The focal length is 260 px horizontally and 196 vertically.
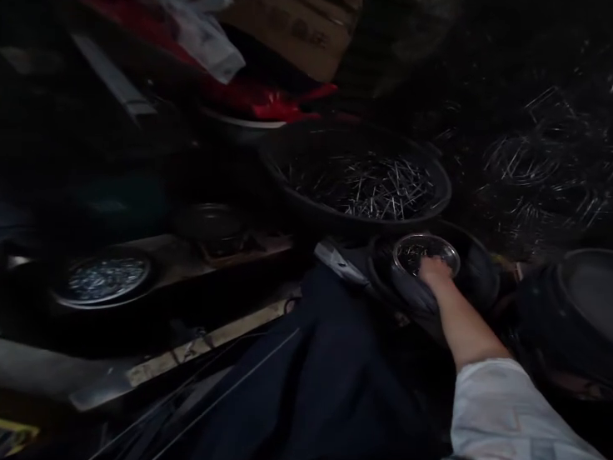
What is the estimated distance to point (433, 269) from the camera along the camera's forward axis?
52.7 cm

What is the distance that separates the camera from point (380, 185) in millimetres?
651

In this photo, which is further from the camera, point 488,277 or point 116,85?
point 488,277

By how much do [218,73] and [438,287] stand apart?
693 mm

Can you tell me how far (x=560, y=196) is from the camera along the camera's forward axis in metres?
0.815

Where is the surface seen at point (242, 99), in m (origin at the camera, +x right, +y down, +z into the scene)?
(-0.142, -0.425, 0.738)

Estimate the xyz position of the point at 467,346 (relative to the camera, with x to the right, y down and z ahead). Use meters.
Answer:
(0.231, 0.230, 0.329)

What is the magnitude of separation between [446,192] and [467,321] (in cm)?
42.7

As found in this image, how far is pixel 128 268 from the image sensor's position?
31.98 inches

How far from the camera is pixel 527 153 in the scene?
857 mm

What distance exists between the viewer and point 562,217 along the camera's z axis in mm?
771

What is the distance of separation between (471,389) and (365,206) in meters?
0.503

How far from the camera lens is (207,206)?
86.0 centimetres

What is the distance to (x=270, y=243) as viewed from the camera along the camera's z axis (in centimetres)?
90.8

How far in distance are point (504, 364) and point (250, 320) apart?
2.333 feet

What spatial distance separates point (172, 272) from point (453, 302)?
0.720 meters

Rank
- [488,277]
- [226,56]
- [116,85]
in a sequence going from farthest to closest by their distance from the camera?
[488,277], [226,56], [116,85]

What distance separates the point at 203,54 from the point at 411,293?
778 mm

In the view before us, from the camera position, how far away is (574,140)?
0.863m

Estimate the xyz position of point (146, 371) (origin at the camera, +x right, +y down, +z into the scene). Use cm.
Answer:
(-37.7, 47.0, 81.1)

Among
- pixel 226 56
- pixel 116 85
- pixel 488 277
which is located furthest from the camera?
pixel 488 277
